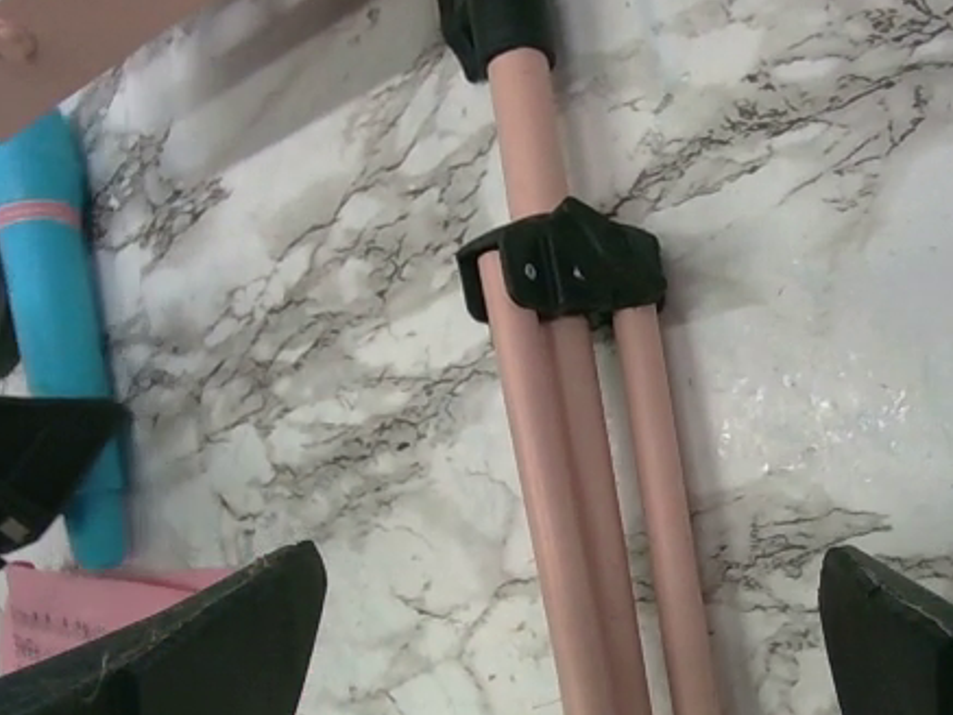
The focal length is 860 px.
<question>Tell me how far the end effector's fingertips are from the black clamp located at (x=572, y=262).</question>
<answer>Something like 0.109 metres.</answer>
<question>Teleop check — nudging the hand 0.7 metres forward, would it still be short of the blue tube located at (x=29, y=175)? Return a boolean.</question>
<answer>False</answer>
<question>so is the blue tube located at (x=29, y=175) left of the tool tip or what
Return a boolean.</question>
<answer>True</answer>
